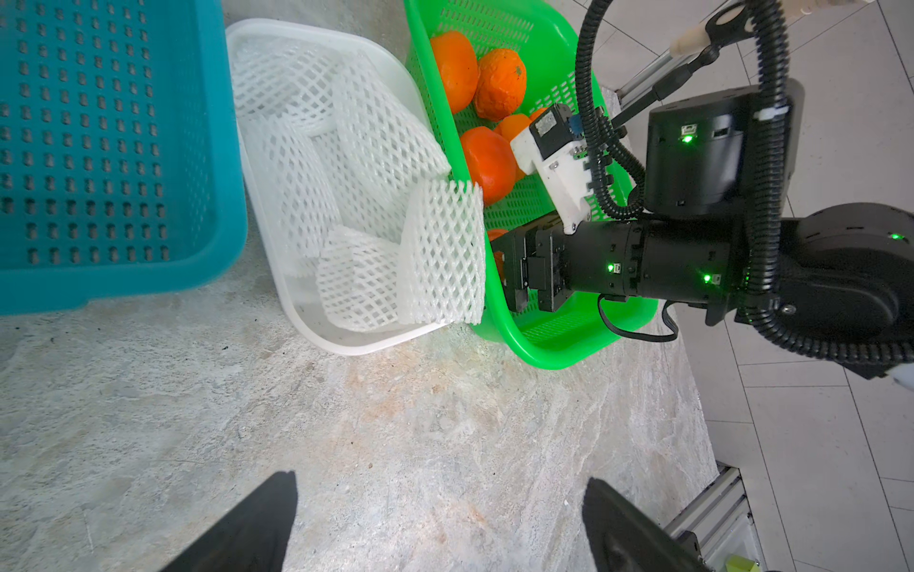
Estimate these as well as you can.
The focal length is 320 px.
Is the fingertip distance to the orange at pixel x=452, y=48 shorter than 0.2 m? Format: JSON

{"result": false}

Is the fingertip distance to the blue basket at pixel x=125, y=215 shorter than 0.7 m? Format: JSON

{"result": true}

